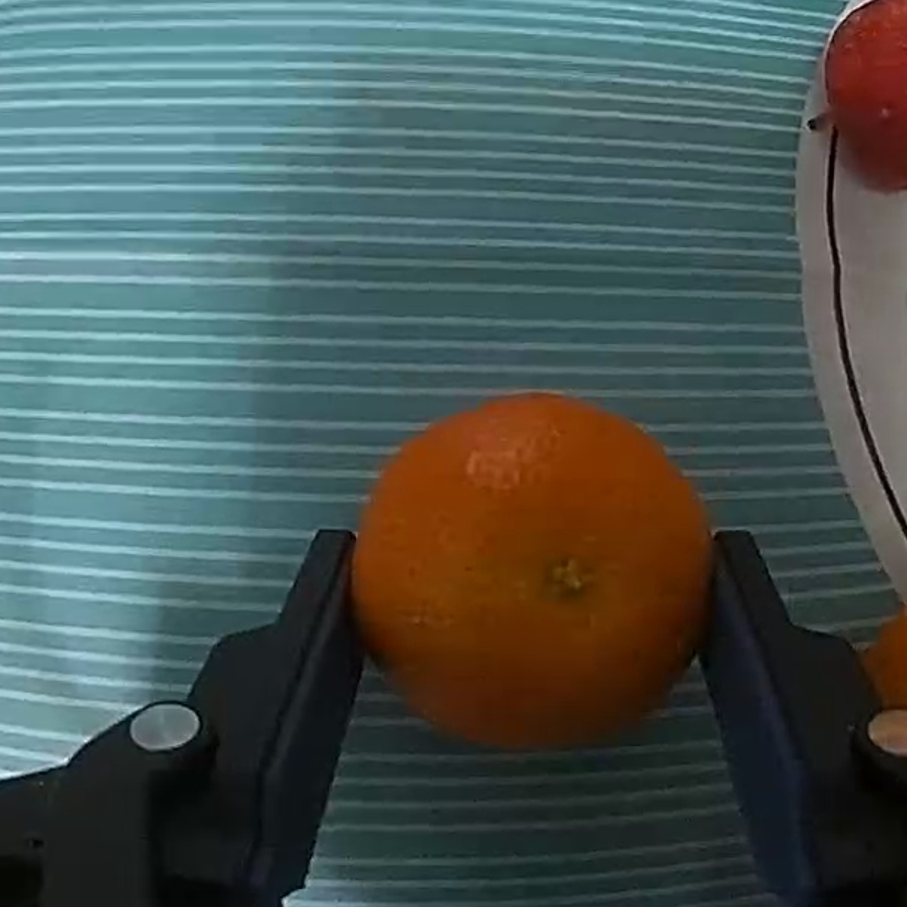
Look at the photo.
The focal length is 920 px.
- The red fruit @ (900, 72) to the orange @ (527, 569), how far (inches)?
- 4 in
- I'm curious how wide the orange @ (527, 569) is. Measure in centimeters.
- 4 cm
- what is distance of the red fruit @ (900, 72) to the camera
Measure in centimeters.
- 14 cm
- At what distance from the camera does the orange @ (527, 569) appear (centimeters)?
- 10 cm
